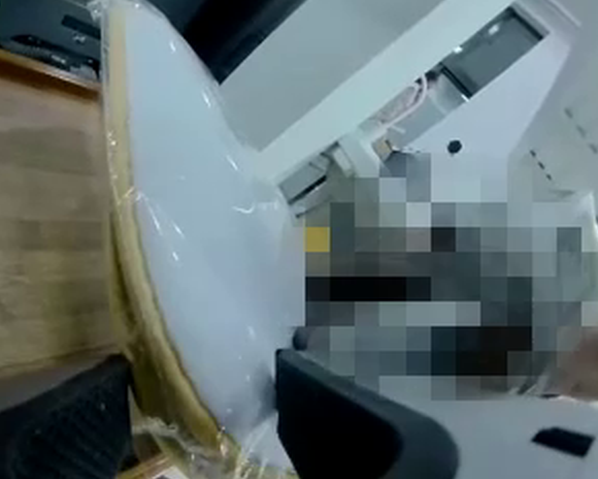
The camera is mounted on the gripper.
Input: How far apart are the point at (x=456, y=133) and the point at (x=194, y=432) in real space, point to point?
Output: about 5018 mm
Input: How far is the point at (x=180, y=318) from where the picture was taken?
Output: about 92 mm
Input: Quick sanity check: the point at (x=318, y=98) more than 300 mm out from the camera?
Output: yes
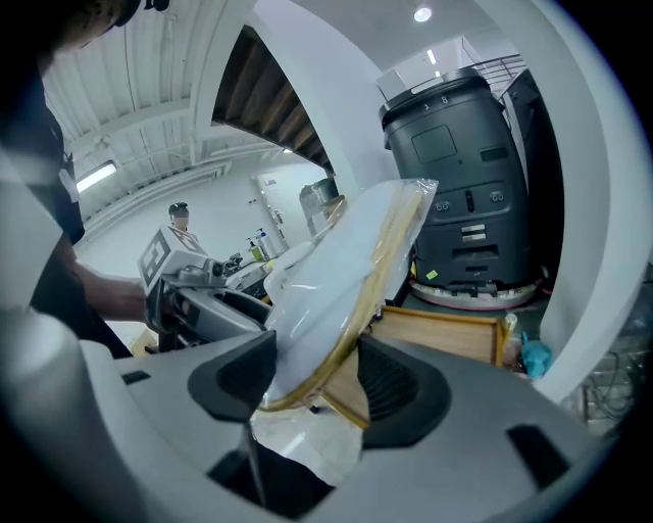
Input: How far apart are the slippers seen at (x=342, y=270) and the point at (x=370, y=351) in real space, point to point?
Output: about 51 mm
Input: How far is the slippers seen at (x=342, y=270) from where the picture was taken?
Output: about 98 mm
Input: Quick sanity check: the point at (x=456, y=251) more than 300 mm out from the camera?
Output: yes
